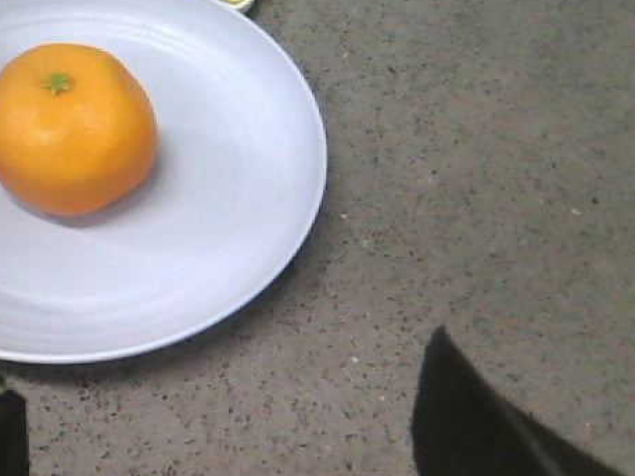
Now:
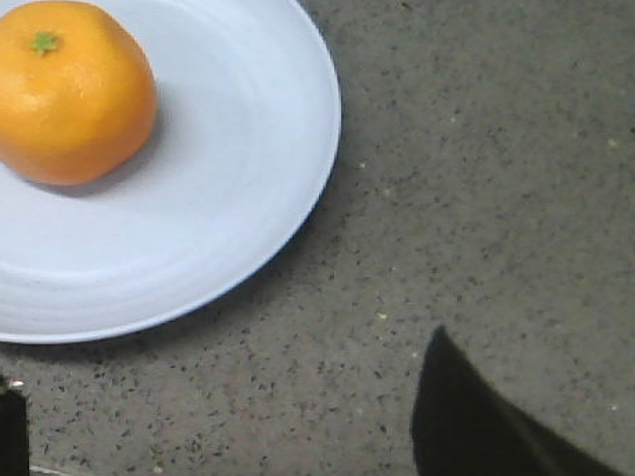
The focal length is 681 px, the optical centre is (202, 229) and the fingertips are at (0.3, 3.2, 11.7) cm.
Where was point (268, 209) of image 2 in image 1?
[254, 251]
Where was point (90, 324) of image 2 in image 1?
[79, 347]
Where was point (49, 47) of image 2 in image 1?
[62, 87]
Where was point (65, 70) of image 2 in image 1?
[76, 109]
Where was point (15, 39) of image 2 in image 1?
[31, 77]
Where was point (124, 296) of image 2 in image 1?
[113, 324]
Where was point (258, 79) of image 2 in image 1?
[252, 129]
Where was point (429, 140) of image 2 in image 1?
[406, 197]
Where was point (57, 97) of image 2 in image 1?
[66, 134]
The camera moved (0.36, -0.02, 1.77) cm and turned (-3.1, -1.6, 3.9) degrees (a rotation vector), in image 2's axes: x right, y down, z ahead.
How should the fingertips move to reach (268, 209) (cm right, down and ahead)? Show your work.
Same point in image 1: (254, 251)
Lens distortion: small
Without the rotation = (254, 251) rotated by (3.1, 1.6, -3.9) degrees = (273, 210)
Disparity in x = 273 - 268 = 5 px, too small to triangulate
Depth by eye ≈ 28.0 cm
Right of the camera = (x - centre x) * depth / focal length = (268 - 202) * 28.0 / 681 = 2.7 cm
Down from the camera = (y - centre y) * depth / focal length = (209 - 229) * 28.0 / 681 = -0.8 cm
Offset = (right, down, depth) - fingertips = (2.7, -0.8, 28.0) - (0.3, 3.2, 11.7) = (2.4, -4.0, 16.3) cm
Between the fingers? no
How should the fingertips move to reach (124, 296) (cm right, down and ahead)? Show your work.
Same point in image 1: (113, 324)
Lens distortion: small
Without the rotation = (113, 324) rotated by (3.1, 1.6, -3.9) degrees = (138, 292)
Disparity in x = 138 - 124 = 14 px
Pixels from centre = 138 - 202 = -64 px
Depth = (focal length * move right - pixels from centre * move ahead) / disparity = (681 * 0.36 - (-64) * 1.77) / 14 = (245.16 - (-113.28)) / 14 = 358.44 / 14 = 25.6 cm
Right of the camera = (x - centre x) * depth / focal length = (124 - 202) * 25.6 / 681 = -2.9 cm
Down from the camera = (y - centre y) * depth / focal length = (296 - 229) * 25.6 / 681 = 2.5 cm
Offset = (right, down, depth) - fingertips = (-2.9, 2.5, 25.6) - (0.3, 3.2, 11.7) = (-3.2, -0.7, 13.9) cm
Between the fingers? no
